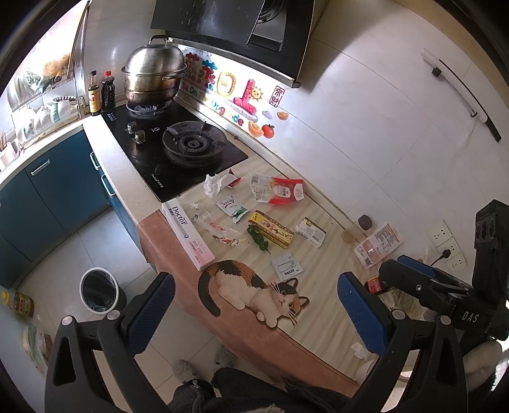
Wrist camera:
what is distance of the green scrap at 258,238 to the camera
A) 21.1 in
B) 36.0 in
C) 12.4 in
A
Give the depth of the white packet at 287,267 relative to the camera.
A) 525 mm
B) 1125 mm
A
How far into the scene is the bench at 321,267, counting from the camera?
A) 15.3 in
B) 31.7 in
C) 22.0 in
C
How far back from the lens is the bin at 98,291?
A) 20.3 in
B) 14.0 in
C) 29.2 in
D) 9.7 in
C
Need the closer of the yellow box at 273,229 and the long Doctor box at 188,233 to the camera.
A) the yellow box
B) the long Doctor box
B
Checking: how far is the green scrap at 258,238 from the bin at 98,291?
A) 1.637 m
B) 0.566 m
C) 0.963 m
C
